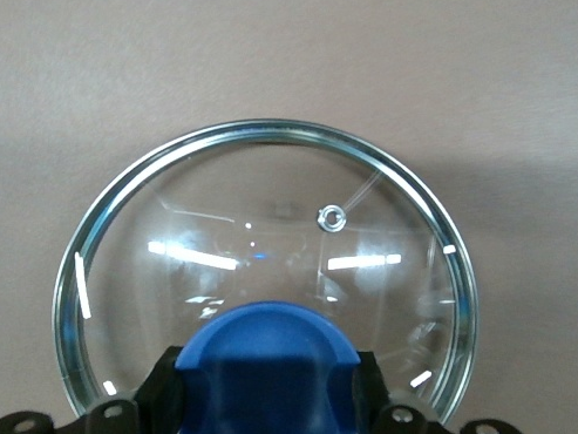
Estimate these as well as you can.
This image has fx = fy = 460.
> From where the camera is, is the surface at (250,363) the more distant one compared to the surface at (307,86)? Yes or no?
no
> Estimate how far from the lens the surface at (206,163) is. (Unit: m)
0.185 m
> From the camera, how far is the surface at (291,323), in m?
0.135 m
